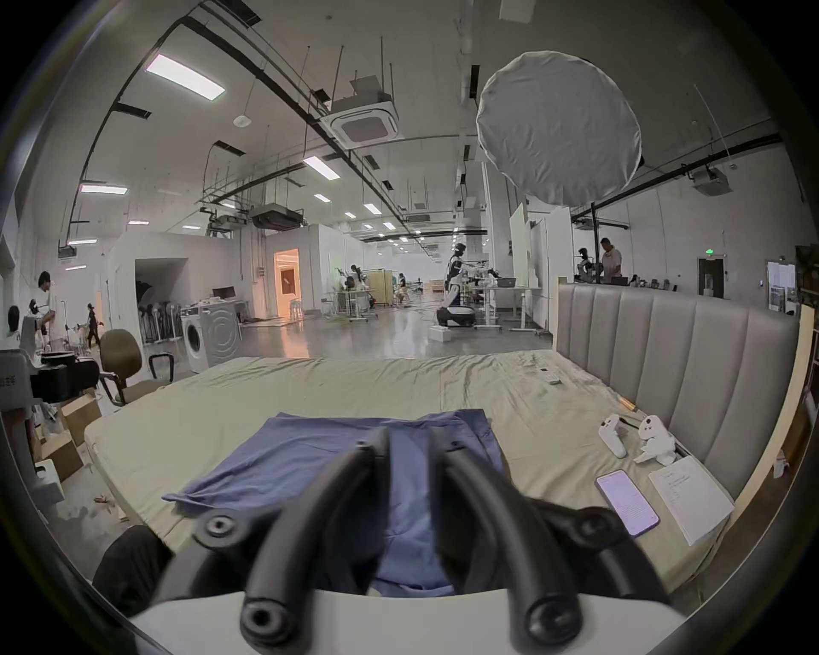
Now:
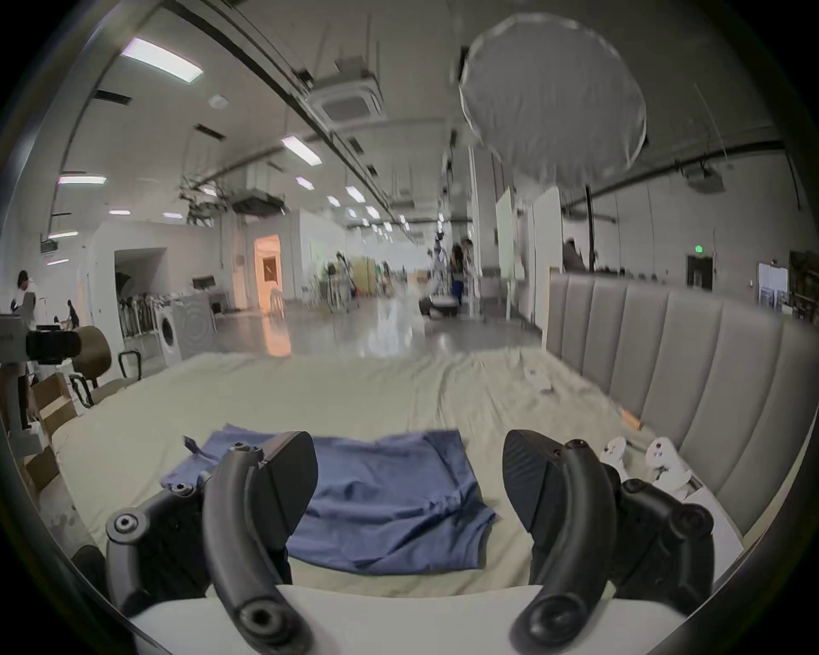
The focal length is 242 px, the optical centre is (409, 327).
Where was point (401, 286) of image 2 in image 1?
[417, 297]
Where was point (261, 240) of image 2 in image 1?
[280, 253]
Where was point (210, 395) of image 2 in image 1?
[256, 390]
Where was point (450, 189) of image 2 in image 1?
[464, 202]
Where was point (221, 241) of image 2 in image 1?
[241, 253]
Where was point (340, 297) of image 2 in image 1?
[358, 308]
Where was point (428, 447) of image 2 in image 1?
[460, 420]
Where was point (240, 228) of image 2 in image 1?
[259, 240]
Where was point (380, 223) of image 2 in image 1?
[396, 236]
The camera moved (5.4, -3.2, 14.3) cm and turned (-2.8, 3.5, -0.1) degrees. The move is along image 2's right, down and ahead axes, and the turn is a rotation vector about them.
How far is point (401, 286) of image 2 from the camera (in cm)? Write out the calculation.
Match in image 1: (417, 297)
Lens distortion: small
Corrected for the turn = (417, 297) rotated by (2.8, -3.5, 0.1) degrees = (402, 285)
Parallax in x = 402 - 401 = 1 px, too small to triangulate
Depth: about 740.3 cm
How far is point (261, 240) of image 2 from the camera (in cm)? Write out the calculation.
Match in image 1: (280, 253)
Lens distortion: too large to triangulate
Depth: about 652.8 cm
